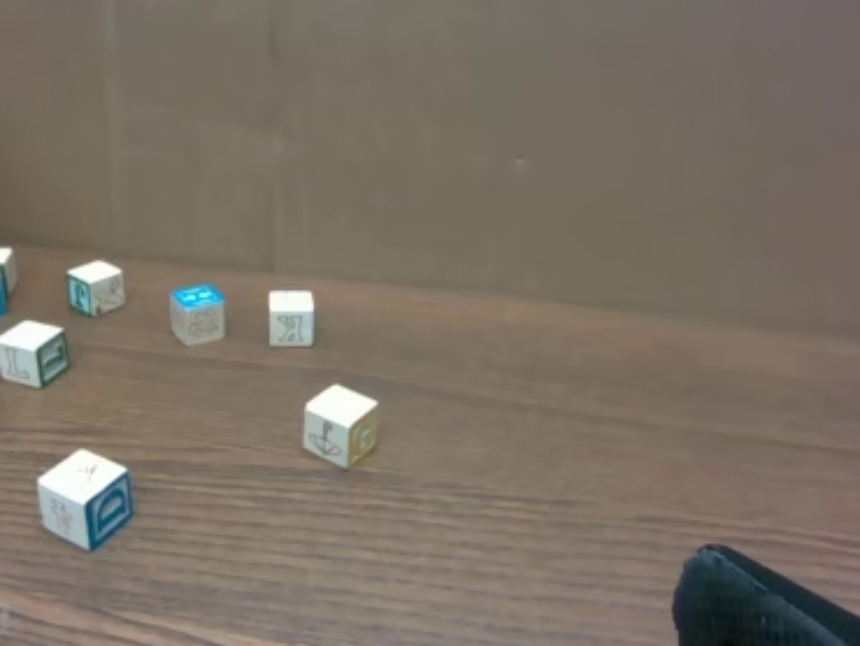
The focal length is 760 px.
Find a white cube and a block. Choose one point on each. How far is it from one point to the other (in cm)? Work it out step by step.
White cube: pixel (338, 412), depth ≈ 40.6 cm
Block: pixel (84, 493), depth ≈ 34.1 cm
Difference in the image plane ≈ 12.0 cm
Depth difference = 40.6 − 34.1 = 6.5 cm
Total distance = √(difference in the image plane² + depth difference²) = √(12.0² + 6.5²) = 13.6 cm
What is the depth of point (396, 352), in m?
0.529
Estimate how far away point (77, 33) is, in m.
0.610
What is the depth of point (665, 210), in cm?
57.1
